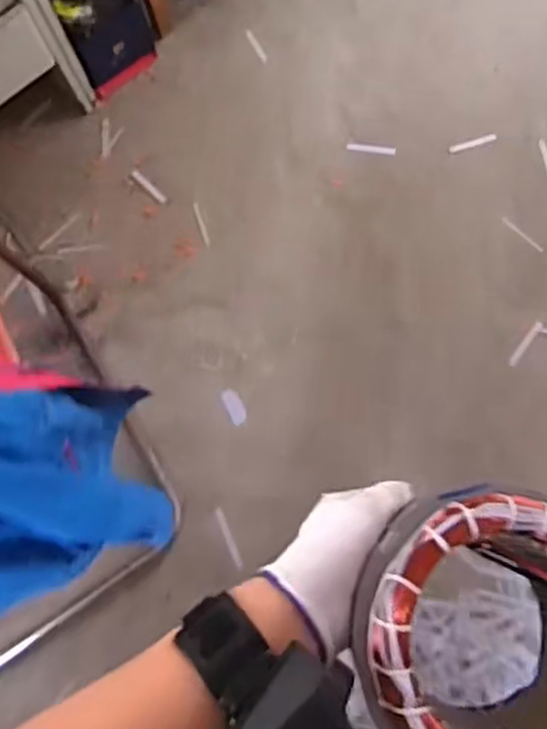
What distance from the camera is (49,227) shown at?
5.454 feet

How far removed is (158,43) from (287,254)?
2.274ft

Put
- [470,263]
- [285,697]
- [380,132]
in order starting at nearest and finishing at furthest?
[285,697] → [470,263] → [380,132]

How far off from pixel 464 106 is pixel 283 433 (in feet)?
2.933

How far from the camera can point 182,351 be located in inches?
60.32

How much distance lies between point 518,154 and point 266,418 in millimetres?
828

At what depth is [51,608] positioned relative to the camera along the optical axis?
57.04 inches

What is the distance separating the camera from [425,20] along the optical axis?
1.754 meters

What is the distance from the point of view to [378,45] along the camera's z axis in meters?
1.747

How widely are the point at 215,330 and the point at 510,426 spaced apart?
623mm

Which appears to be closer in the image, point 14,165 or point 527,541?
point 527,541

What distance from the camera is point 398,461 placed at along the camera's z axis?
1.465 metres

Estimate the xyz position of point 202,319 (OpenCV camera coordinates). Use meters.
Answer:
(-0.152, -0.107, 1.561)

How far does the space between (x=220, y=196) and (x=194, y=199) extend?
0.201ft

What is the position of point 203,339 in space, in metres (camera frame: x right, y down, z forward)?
(-0.148, -0.064, 1.550)

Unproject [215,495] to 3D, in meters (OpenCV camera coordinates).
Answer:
(-0.112, 0.239, 1.479)

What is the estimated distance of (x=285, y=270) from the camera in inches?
61.85

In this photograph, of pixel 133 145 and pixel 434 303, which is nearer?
pixel 434 303

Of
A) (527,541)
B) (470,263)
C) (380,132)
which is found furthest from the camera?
(380,132)

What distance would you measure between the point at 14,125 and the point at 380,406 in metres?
1.094

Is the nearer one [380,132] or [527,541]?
[527,541]

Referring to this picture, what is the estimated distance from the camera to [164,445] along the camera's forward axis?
4.842 feet

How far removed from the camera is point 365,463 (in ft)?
4.855
